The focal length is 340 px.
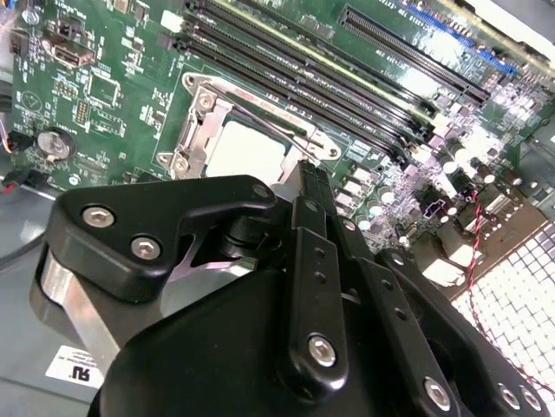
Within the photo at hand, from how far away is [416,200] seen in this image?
0.229m

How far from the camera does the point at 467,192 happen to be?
20.4 cm

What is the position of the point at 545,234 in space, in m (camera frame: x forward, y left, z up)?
(0.188, -0.149, -0.015)

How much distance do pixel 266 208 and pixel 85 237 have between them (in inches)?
2.18

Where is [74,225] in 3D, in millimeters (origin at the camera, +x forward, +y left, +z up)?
(69, 41, -4)

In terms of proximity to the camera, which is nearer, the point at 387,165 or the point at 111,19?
the point at 111,19

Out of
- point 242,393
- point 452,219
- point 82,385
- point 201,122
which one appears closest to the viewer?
point 242,393

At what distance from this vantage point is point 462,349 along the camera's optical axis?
0.091m

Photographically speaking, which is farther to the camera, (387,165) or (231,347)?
(387,165)

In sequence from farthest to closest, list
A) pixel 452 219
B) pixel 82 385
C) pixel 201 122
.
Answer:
pixel 452 219 > pixel 201 122 > pixel 82 385

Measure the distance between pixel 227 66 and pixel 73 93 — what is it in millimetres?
97

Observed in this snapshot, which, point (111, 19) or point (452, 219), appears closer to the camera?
point (111, 19)

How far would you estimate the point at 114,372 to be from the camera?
0.177ft

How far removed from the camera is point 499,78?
182 millimetres

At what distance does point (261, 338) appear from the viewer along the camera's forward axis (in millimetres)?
69

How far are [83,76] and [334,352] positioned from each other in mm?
207

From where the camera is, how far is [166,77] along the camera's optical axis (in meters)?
0.194

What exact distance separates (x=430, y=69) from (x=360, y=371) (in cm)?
15.9

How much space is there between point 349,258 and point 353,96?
0.378ft

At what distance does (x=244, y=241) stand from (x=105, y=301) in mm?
48

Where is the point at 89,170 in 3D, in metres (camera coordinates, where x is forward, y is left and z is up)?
(0.233, 0.128, 0.025)

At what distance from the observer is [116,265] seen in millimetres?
67

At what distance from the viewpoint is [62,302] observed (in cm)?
7.5
